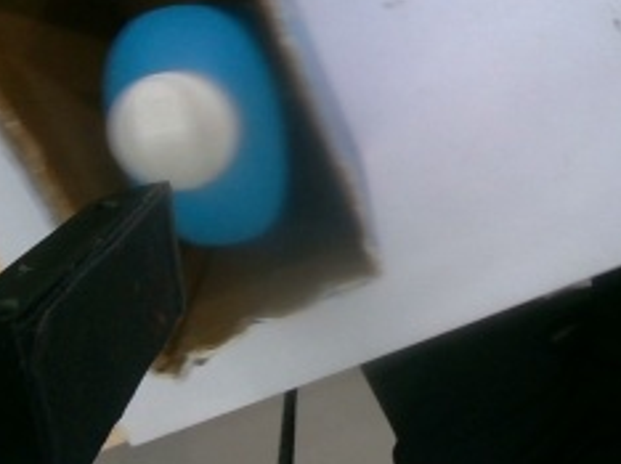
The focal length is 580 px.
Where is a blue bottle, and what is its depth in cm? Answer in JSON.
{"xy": [192, 96], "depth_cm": 17.3}
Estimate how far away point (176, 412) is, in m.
0.410
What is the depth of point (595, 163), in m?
0.387
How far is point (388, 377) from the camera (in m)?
0.537
